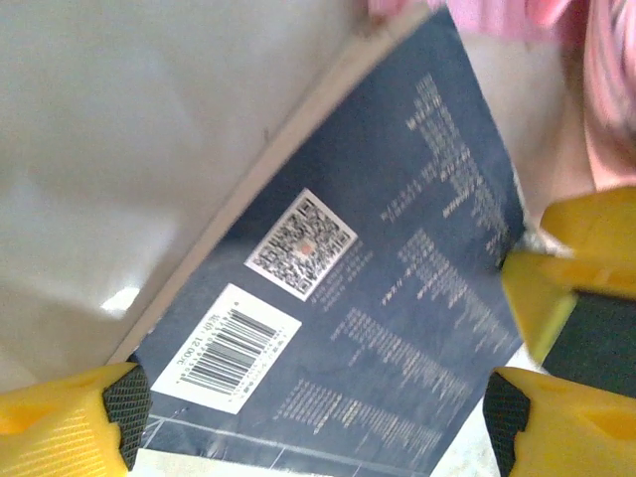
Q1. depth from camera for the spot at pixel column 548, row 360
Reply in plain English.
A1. Roughly 135mm.

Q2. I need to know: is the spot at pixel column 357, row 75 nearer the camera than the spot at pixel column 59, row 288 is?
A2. No

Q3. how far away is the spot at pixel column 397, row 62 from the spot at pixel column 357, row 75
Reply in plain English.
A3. The distance is about 11mm.

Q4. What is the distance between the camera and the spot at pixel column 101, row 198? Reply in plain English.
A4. Maybe 83mm.

